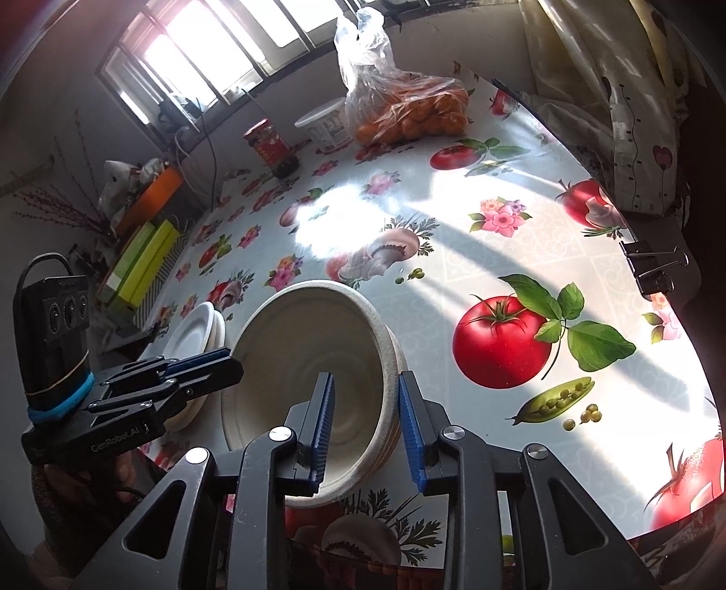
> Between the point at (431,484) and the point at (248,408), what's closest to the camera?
The point at (431,484).
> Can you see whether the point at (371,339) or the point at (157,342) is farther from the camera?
The point at (157,342).
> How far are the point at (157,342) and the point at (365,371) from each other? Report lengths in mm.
Approx. 496mm.
